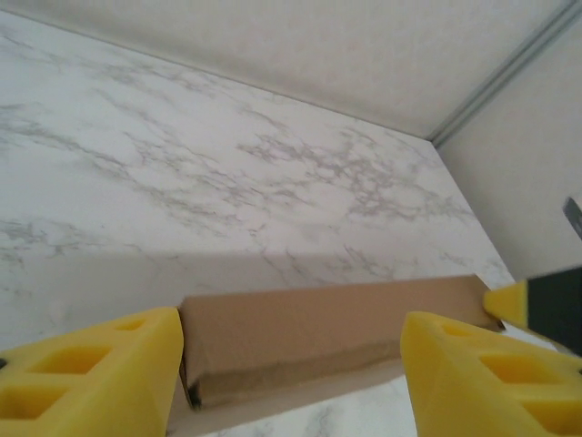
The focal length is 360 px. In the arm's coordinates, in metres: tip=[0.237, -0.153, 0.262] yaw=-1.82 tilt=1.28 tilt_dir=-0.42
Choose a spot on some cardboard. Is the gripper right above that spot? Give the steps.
Cardboard: at (253, 345)
Spot straight below the gripper: (195, 402)
Offset right in the image ≈ 0.020 m
Offset up in the image ≈ 0.026 m
Image right, in the arm's axes = (cos(yaw), sin(yaw)) = (cos(-1.82), sin(-1.82)) = (-0.247, -0.969)
Image up, in the arm's axes = (-sin(yaw), cos(yaw)) = (0.969, -0.247)
Move = offset right × image right + offset up × image up = 0.020 × (-0.247, -0.969) + 0.026 × (0.969, -0.247) = (0.020, -0.026) m
New position = tip + move = (0.237, -0.153) + (0.020, -0.026) = (0.257, -0.179) m
Distance to move = √(0.020² + (-0.026)²) = 0.033 m
Lined up (within 0.02 m)? 0.033 ≥ 0.02, so no
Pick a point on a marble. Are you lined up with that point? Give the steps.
Marble: at (160, 181)
Spot straight below the gripper: (195, 402)
Offset right in the image ≈ -0.046 m
Offset up in the image ≈ 0.269 m
Image right, in the arm's axes = (cos(yaw), sin(yaw)) = (cos(-1.82), sin(-1.82)) = (-0.247, -0.969)
Image up, in the arm's axes = (-sin(yaw), cos(yaw)) = (0.969, -0.247)
Move = offset right × image right + offset up × image up = -0.046 × (-0.247, -0.969) + 0.269 × (0.969, -0.247) = (0.272, -0.022) m
New position = tip + move = (0.237, -0.153) + (0.272, -0.022) = (0.509, -0.175) m
Distance to move = √(0.272² + (-0.022)²) = 0.273 m
Lined up (within 0.02 m)? 0.273 ≥ 0.02, so no
